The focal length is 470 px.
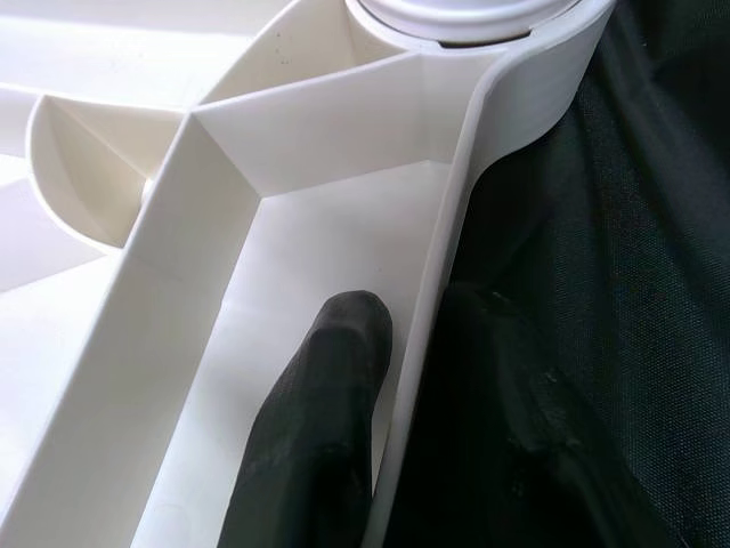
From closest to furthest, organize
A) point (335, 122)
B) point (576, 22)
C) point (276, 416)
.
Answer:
point (276, 416), point (576, 22), point (335, 122)

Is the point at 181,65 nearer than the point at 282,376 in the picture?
No

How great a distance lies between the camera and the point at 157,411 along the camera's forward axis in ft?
0.367

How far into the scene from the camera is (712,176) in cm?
12.6

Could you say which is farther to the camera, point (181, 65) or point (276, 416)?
point (181, 65)

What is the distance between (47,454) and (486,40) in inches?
4.65

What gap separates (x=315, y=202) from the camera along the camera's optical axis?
13.9 centimetres

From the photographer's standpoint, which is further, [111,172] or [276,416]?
[111,172]

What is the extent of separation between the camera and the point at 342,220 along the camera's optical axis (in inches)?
5.27

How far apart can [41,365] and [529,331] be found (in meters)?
0.141

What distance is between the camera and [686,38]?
15.2 centimetres

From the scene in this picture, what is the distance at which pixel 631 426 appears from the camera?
0.096 metres

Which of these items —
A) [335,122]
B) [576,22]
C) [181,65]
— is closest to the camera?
[576,22]

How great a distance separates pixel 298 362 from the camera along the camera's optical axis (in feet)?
0.236

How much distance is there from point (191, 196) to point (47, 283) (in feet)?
0.229

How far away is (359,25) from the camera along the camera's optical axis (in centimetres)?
11.3

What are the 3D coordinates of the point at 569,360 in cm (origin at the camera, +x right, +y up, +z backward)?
(4.7, -2.1, -10.8)

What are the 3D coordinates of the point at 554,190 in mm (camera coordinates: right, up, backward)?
(53, 23, -132)

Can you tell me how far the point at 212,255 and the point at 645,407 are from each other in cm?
11.0

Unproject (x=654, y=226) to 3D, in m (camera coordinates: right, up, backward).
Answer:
(0.076, 0.012, -0.123)

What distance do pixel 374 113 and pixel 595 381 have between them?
8.2cm

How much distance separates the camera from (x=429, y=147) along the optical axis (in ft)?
0.411

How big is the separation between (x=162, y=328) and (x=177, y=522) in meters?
0.045
